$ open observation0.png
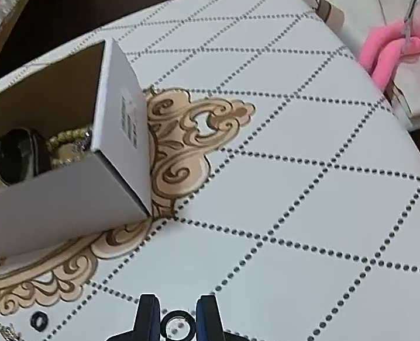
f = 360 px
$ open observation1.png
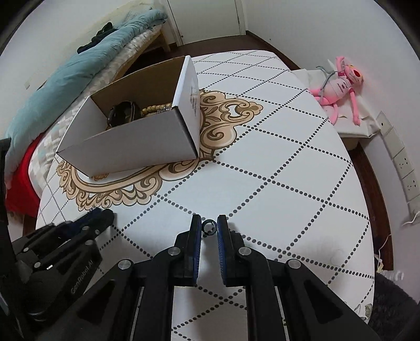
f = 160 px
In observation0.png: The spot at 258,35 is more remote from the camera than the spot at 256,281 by 128 millimeters.
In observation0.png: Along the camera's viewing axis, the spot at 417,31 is 592 millimeters out.
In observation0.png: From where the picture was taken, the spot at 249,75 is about 282 millimeters away.
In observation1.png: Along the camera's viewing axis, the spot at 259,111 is 183 millimeters out.
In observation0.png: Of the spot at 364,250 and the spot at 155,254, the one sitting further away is the spot at 155,254.
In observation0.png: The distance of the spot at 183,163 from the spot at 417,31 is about 618 millimeters.
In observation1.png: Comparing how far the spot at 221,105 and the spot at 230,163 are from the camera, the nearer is the spot at 230,163.
